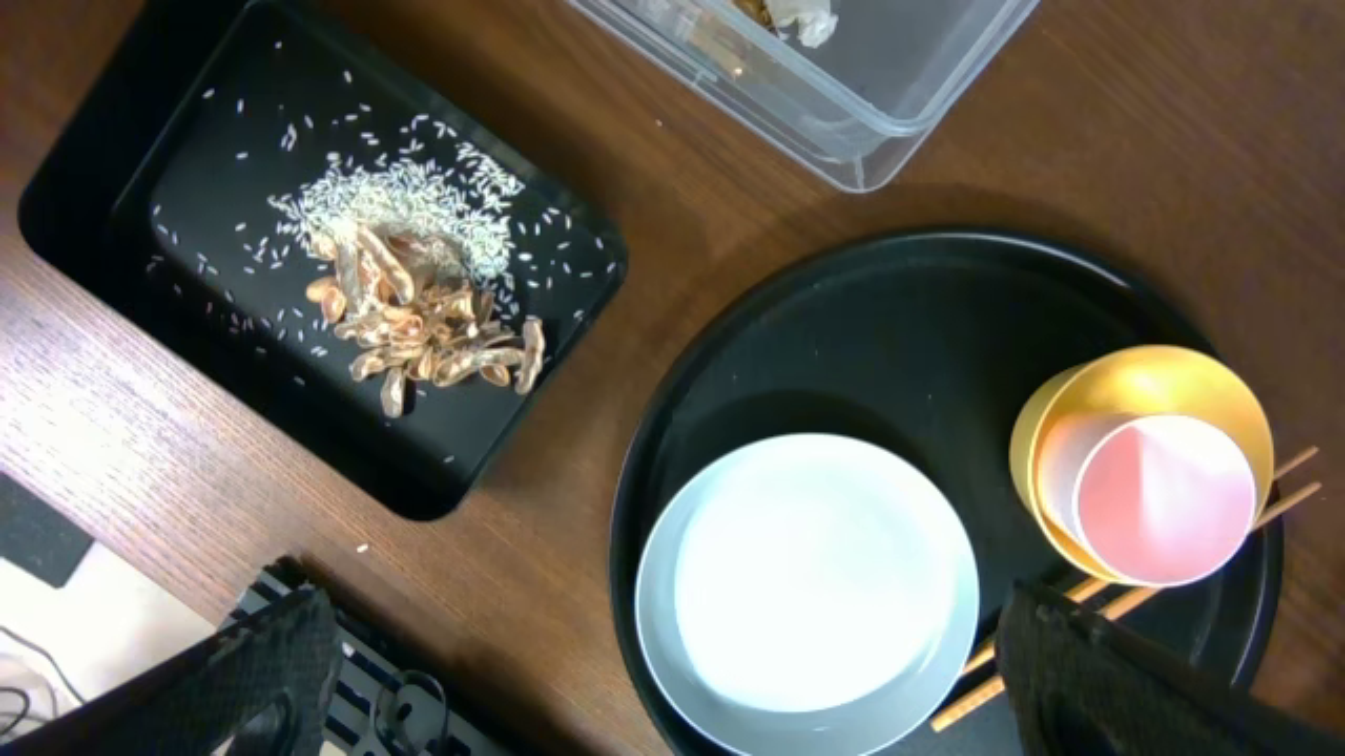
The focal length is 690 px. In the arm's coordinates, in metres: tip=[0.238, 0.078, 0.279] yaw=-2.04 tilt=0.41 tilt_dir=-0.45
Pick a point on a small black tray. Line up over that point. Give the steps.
Small black tray: at (890, 347)
Where the gripper would land: (677, 415)
Error right in the image ≈ 0.119 m
Error up in the image ≈ 0.039 m
Image right, in the arm's axes = (cos(yaw), sin(yaw)) = (cos(-2.04), sin(-2.04)) = (-0.452, -0.892)
Image up, in the arm's axes = (-sin(yaw), cos(yaw)) = (0.892, -0.452)
Move = error right · image right + error up · image up = 0.119 · (-0.452, -0.892) + 0.039 · (0.892, -0.452) = (-0.019, -0.124) m
Target = tip + move = (0.238, 0.078) + (-0.019, -0.124) = (0.219, -0.046) m
Distance to move = √((-0.019)² + (-0.124)²) = 0.125 m
Lined up before moving (within 0.02 m)? 0.125 ≥ 0.02, so no
